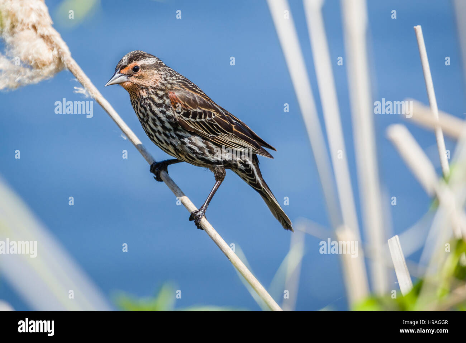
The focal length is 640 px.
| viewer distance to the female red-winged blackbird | 50.2 cm |
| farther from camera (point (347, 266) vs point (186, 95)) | point (186, 95) |
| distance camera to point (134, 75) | 49.4 cm |
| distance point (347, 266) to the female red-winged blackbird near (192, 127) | 21.7 cm |
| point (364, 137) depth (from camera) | 34.0 cm |
